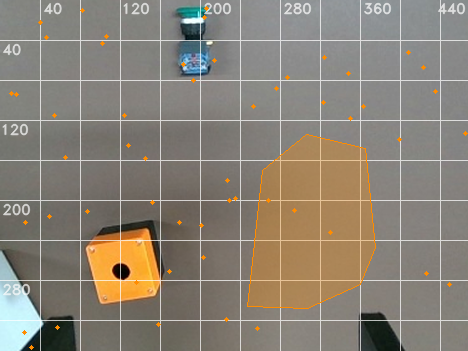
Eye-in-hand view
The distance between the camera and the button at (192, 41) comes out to 22.3 in.
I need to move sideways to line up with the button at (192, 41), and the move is 2.1 in to the left.
